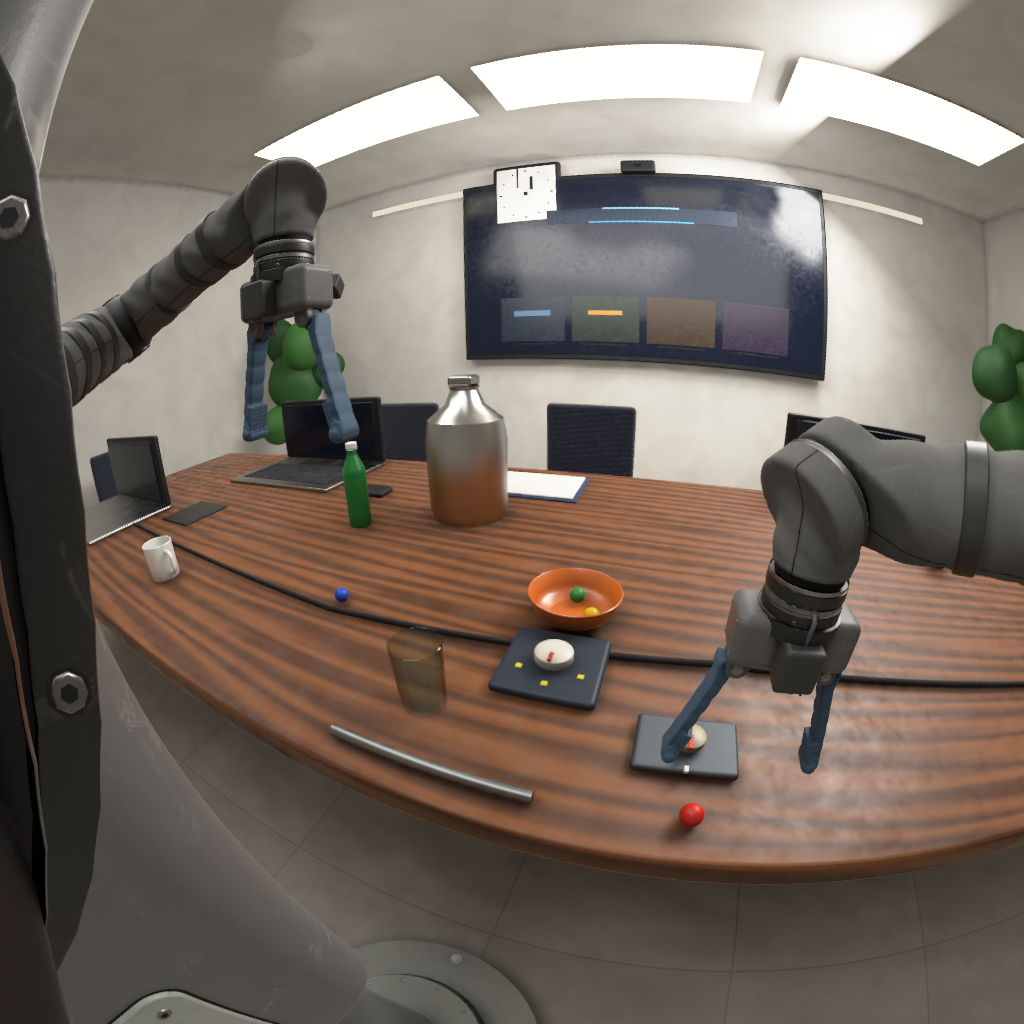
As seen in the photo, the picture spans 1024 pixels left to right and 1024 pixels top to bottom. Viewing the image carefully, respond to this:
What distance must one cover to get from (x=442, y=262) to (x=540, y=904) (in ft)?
14.438

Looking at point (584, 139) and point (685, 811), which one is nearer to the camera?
point (685, 811)

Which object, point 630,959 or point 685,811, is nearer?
point 685,811

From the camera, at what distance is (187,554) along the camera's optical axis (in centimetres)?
102.8

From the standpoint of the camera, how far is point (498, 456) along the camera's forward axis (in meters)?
1.161

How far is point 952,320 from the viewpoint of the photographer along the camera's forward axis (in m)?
2.214

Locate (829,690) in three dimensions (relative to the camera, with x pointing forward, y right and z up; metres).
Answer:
(0.269, 0.252, -0.141)

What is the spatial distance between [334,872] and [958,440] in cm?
510.1

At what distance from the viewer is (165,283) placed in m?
0.362

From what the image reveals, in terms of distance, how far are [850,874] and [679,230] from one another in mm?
3751

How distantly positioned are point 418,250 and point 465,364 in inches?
49.13

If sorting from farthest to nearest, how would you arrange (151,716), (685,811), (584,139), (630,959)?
1. (584,139)
2. (151,716)
3. (630,959)
4. (685,811)

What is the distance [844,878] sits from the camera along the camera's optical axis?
27.7 cm

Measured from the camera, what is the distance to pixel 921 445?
0.173 meters

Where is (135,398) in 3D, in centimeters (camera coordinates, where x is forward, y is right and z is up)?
(245.0, -287.6, 86.7)

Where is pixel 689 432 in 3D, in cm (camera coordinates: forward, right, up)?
(347.5, 148.7, 66.6)

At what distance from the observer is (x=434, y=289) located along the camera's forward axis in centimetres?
375.0

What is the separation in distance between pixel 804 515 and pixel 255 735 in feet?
2.362

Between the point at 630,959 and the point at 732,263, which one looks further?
the point at 732,263

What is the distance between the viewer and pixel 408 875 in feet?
2.889

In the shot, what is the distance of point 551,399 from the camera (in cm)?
377.8

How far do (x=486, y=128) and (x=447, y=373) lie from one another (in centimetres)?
224.9

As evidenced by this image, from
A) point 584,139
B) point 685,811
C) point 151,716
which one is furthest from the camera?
point 584,139
